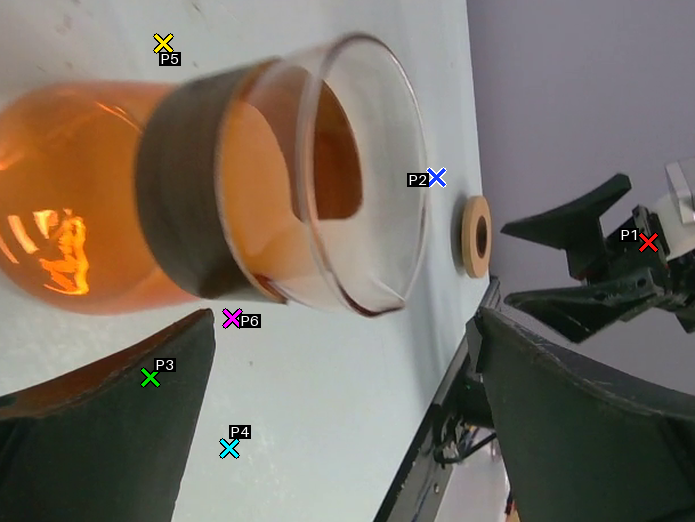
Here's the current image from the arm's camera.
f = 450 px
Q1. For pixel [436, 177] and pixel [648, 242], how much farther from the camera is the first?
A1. about 0.17 m

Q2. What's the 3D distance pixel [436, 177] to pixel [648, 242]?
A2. about 0.24 m

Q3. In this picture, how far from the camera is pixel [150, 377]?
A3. about 0.10 m

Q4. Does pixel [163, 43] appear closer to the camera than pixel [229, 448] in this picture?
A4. yes

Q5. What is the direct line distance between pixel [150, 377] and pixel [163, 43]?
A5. about 0.17 m

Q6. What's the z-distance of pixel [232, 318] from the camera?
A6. about 0.25 m

